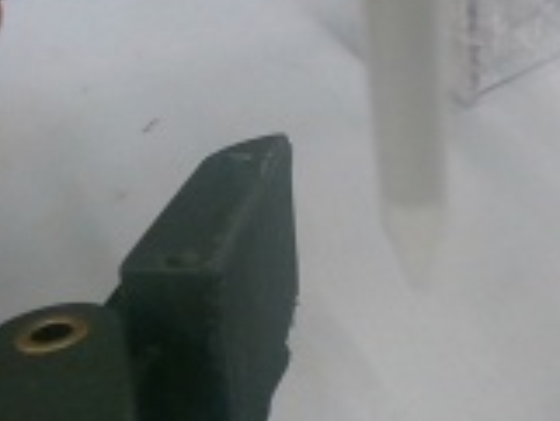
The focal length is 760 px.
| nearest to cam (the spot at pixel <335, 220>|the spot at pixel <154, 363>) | the spot at pixel <154, 363> |
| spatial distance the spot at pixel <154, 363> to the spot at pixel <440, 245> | 19.1 centimeters |
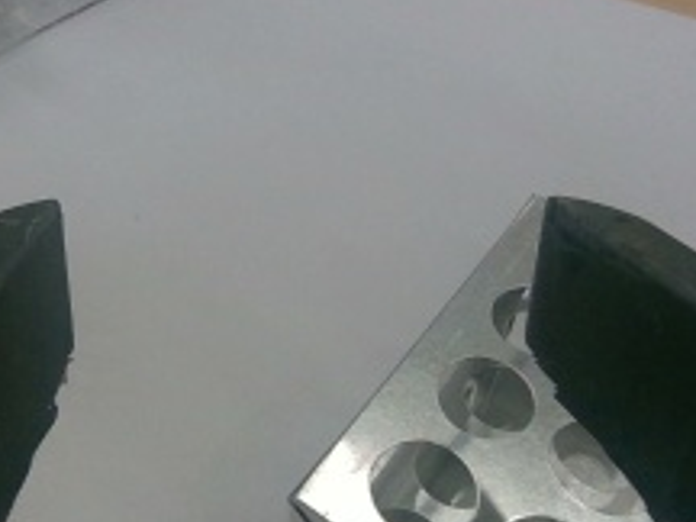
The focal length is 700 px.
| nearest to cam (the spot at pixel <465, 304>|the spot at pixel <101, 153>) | the spot at pixel <465, 304> |
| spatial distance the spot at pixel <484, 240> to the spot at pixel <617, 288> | 18.6 centimeters |
